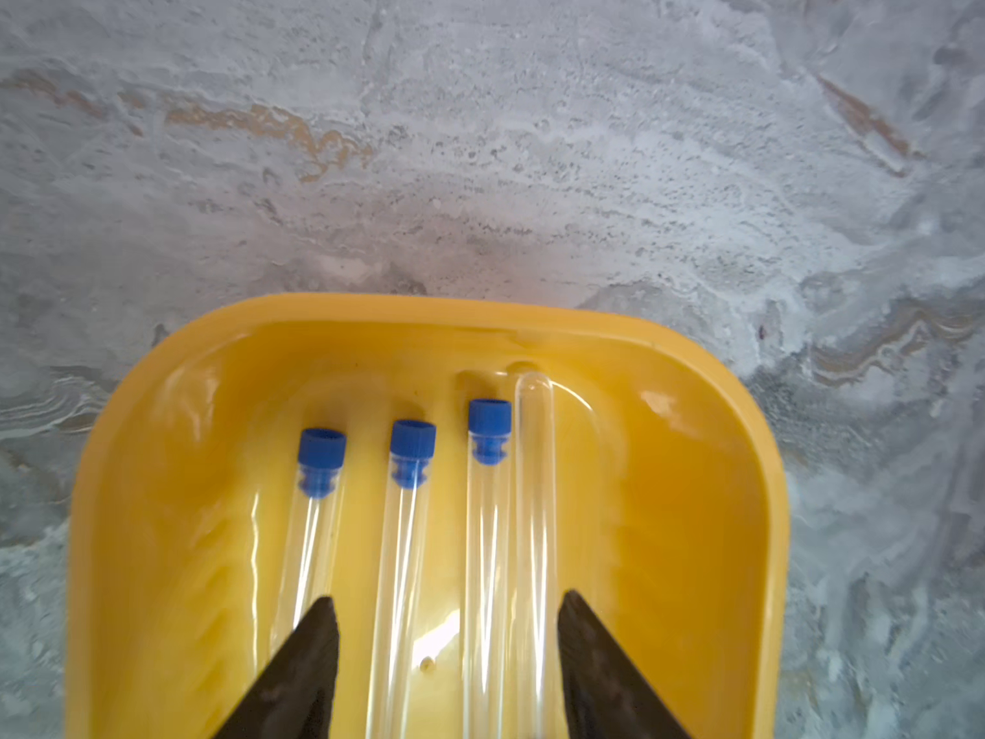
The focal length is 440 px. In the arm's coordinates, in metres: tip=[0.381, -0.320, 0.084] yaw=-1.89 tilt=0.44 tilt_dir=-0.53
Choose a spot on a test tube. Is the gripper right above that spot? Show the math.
Test tube: pixel (413, 441)
Where the gripper would land: (432, 508)
Error right in the picture ≈ -0.008 m
Error up in the picture ≈ 0.026 m
Picture right, in the arm's axes = (cos(yaw), sin(yaw)) = (cos(-1.89), sin(-1.89)) = (-0.314, -0.949)
Picture up, in the arm's axes = (-sin(yaw), cos(yaw)) = (0.949, -0.314)
Move = error right · picture right + error up · picture up = -0.008 · (-0.314, -0.949) + 0.026 · (0.949, -0.314) = (0.027, -0.001) m
New position = tip + move = (0.381, -0.320) + (0.027, -0.001) = (0.408, -0.321) m
Length of the move = √(0.027² + (-0.001)²) = 0.027 m
Lined up (within 0.02 m)? 0.027 ≥ 0.02, so no
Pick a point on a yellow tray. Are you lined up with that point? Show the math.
Yellow tray: pixel (672, 489)
Where the gripper would land: (432, 508)
Error right in the picture ≈ 0.074 m
Error up in the picture ≈ 0.013 m
Picture right, in the arm's axes = (cos(yaw), sin(yaw)) = (cos(-1.89), sin(-1.89)) = (-0.314, -0.949)
Picture up, in the arm's axes = (-sin(yaw), cos(yaw)) = (0.949, -0.314)
Move = error right · picture right + error up · picture up = 0.074 · (-0.314, -0.949) + 0.013 · (0.949, -0.314) = (-0.011, -0.074) m
New position = tip + move = (0.381, -0.320) + (-0.011, -0.074) = (0.370, -0.394) m
Length of the move = √((-0.011)² + (-0.074)²) = 0.075 m
Lined up (within 0.02 m)? 0.075 ≥ 0.02, so no
